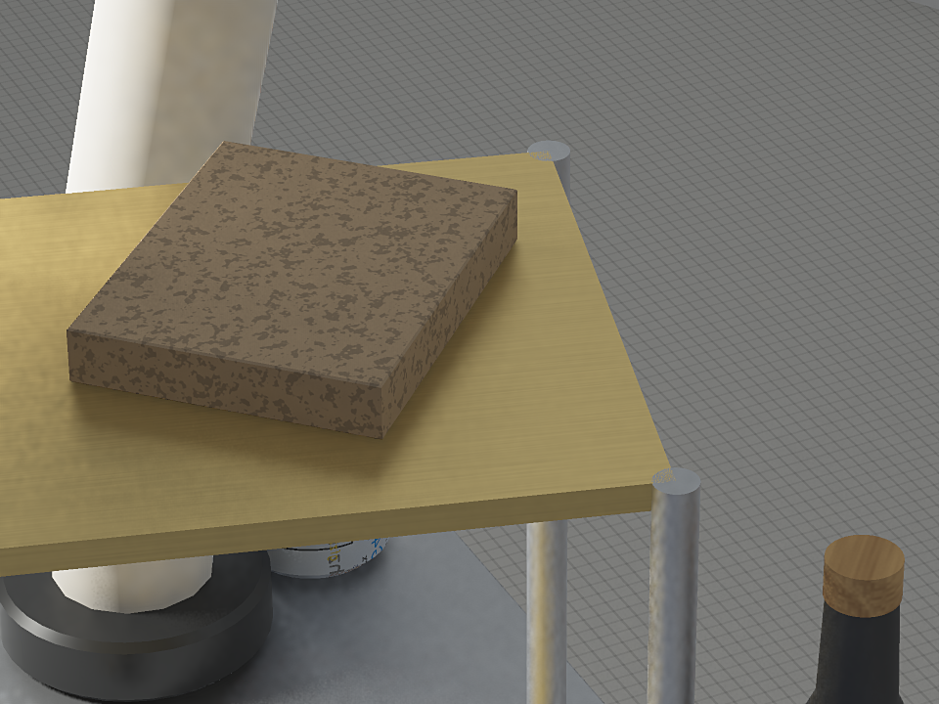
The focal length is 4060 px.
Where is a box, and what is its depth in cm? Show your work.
Pixel: (295, 288)
Endpoints: (129, 255), (464, 317)
Size in the image = sqrt((464 - 129)^2 + (317 - 255)^2) = 341 px
Physical size: about 13.5 cm
Distance = focal length * physical size / size in the image = 4060 * 13.5 / 341 = 160.7 cm
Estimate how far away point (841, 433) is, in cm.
379.9
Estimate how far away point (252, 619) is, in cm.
196.4
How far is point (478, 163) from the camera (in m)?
1.722
